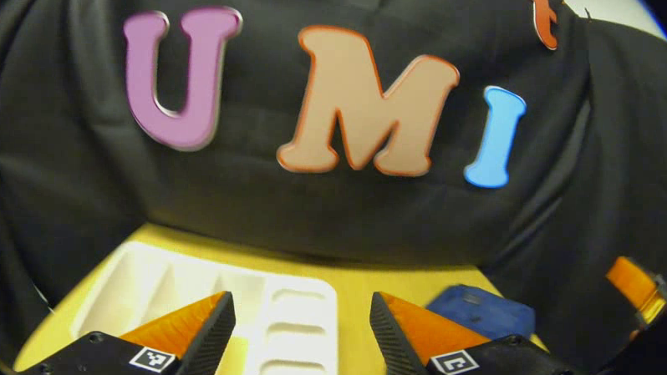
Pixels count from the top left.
How much deeper does the yellow table near (x=358, y=277) sit in the image than the schoolbag near (x=484, y=311)?
25.2cm.
Who is nearer to the camera, the white bookshelf near (x=283, y=344) or the point at (x=347, y=201)?
The white bookshelf near (x=283, y=344).
How far off is the point at (x=456, y=37) from whoever took this picture?
45.5cm.
Taking depth into account, what's the distance between the yellow table near (x=358, y=277) and the white bookshelf near (x=283, y=344)?
44.0cm.
how far apart the schoolbag near (x=484, y=311) and the point at (x=182, y=67)
82.1cm.
So how far away from us is the point at (x=474, y=7) in this picture?
42.8cm.
Estimate the distance between the camera and the point at (x=283, y=53).
42.1cm.
Need depth of the point at (x=182, y=67) from the camera.
39.6cm.
